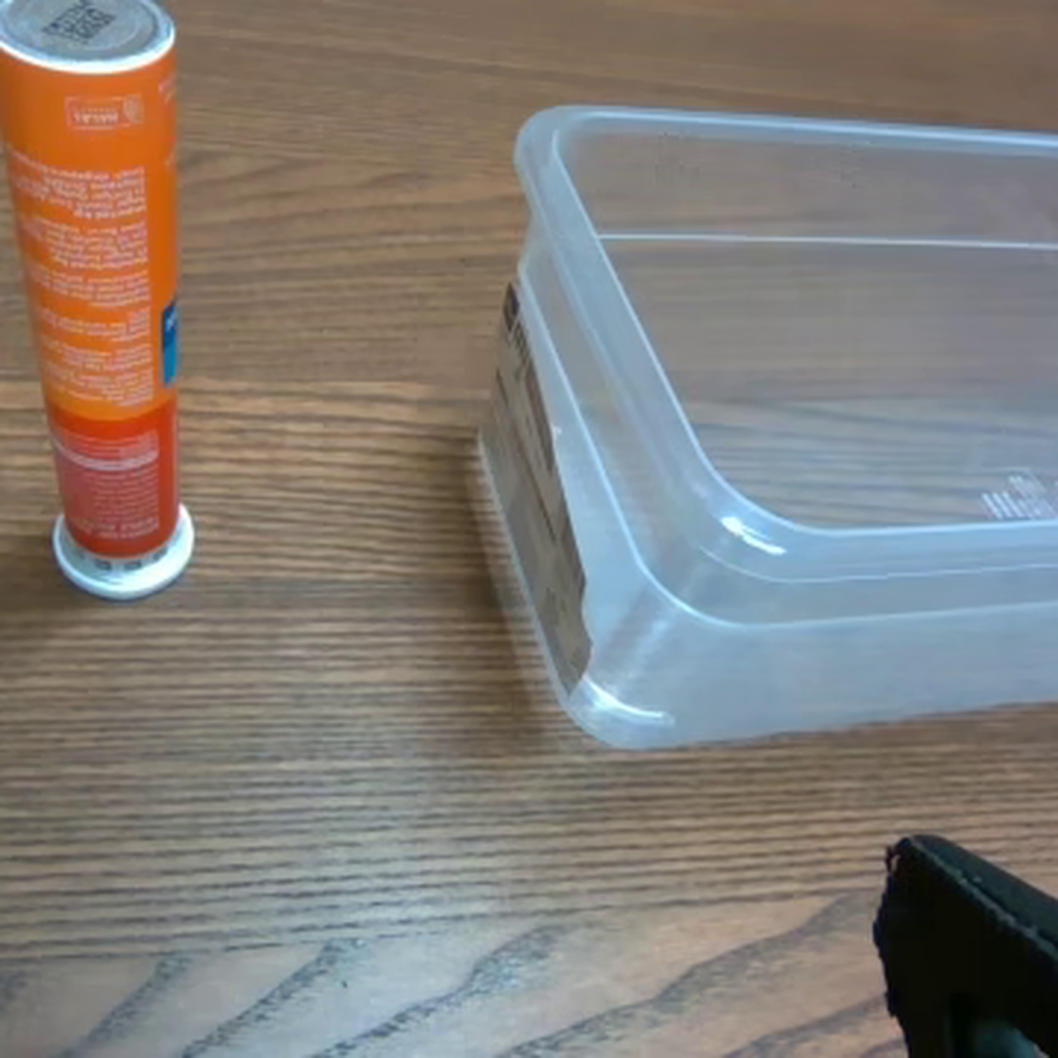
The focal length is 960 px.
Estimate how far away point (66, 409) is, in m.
0.190
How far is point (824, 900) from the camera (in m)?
0.223
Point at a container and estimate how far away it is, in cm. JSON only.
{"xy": [924, 459], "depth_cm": 32.2}
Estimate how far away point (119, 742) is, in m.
0.215
